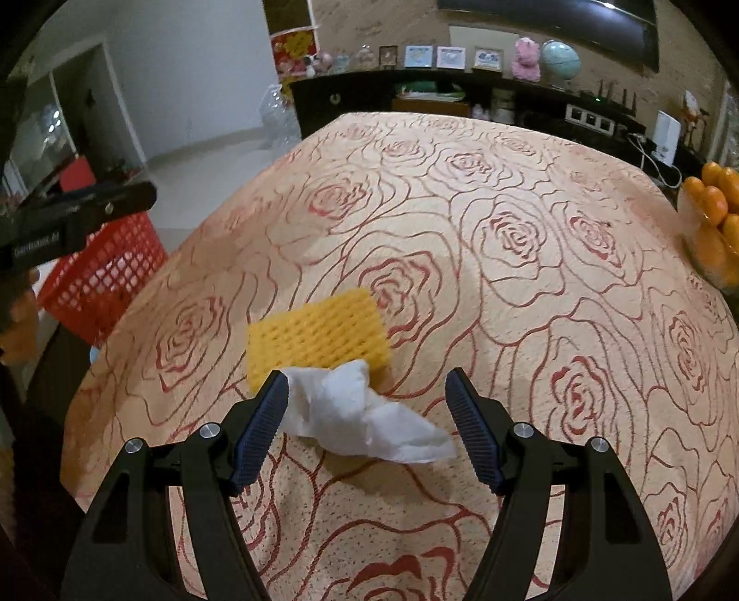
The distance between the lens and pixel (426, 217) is 22.9 cm.
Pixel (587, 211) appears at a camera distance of 22.4 cm.
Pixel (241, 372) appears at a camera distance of 15.4 cm.
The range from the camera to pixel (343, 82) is 101.7 cm.
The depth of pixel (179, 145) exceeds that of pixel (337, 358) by 200.3 cm.
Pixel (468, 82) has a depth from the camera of 94.7 cm.
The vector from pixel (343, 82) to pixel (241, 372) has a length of 136.4 cm.
